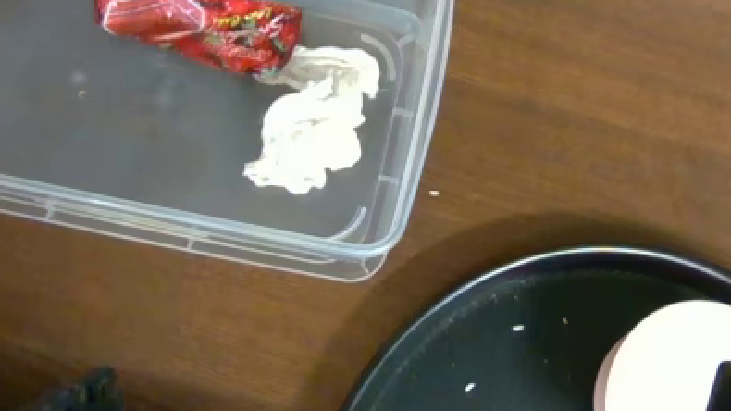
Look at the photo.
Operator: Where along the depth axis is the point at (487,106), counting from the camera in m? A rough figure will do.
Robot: 0.41
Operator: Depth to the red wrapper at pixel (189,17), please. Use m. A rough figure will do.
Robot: 0.39
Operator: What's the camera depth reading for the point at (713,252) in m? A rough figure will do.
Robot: 0.39
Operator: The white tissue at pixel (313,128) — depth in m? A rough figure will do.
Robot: 0.37
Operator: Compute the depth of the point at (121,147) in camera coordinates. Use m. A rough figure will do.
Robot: 0.39
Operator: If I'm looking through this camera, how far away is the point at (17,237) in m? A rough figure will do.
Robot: 0.38
